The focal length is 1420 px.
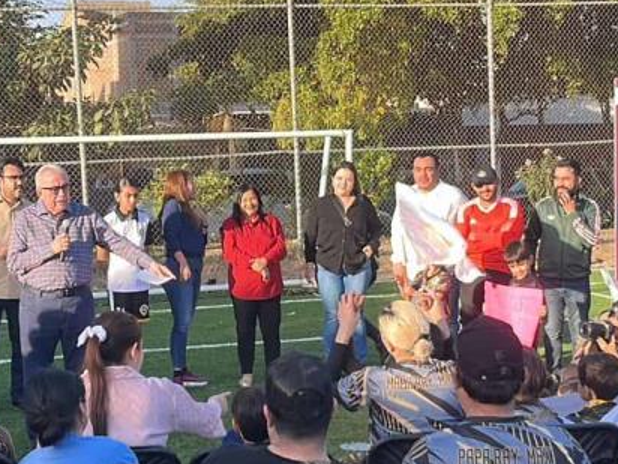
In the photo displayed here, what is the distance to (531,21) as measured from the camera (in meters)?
19.5

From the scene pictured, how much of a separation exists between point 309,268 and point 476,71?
5503 mm

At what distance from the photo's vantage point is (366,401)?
5.50 metres

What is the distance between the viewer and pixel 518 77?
65.0ft

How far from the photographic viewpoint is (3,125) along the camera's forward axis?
17280 mm

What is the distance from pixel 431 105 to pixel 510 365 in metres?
15.4

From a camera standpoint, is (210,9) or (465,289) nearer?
(465,289)

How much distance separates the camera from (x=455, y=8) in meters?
18.8

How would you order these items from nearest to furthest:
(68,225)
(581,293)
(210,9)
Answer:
(68,225) → (581,293) → (210,9)

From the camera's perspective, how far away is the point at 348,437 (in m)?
8.58

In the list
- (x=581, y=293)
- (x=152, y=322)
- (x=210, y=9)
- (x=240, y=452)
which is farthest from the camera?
(x=210, y=9)

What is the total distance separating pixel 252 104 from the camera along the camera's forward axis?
18406 mm

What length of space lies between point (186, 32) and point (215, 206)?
2.27 m

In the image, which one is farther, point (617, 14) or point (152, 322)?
point (617, 14)

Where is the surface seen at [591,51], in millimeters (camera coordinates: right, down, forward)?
(3970, -2527, 20035)

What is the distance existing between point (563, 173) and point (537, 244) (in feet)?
2.01

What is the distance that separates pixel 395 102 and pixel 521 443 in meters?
15.8

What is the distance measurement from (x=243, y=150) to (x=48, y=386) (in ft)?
45.7

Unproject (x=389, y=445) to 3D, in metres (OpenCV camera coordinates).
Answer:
(0.26, 0.70, 4.64)

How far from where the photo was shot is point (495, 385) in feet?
13.6

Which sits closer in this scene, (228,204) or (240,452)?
(240,452)

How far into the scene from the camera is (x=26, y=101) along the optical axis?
17.2 meters

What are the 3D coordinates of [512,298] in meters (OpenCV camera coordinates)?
(1.45, 0.47, 10.12)
